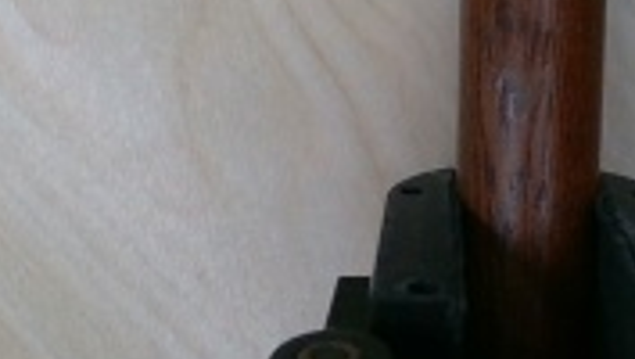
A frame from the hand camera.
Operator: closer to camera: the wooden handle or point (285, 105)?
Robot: The wooden handle.
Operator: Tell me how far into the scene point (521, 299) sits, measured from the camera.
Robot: 7.9 cm.
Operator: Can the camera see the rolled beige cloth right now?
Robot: No.
